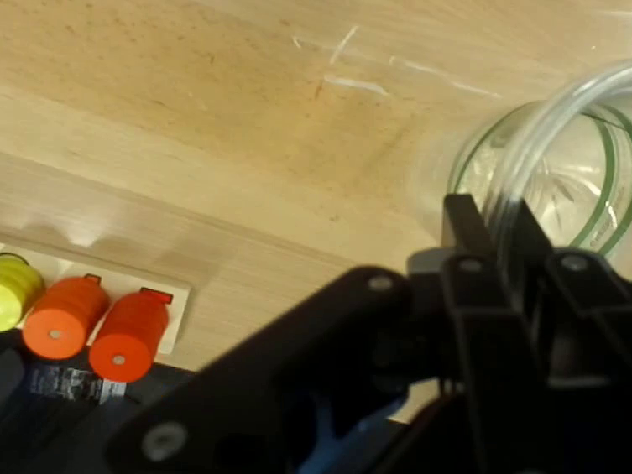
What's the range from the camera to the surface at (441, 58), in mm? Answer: Approximately 379 mm
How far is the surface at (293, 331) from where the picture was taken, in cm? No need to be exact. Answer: Approximately 11 cm
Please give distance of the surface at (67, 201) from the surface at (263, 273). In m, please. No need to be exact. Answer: Approximately 0.13 m
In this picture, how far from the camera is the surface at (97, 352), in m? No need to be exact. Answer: Approximately 0.39 m
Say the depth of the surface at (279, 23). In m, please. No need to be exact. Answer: Approximately 0.37 m
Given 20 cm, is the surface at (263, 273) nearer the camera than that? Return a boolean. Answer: False
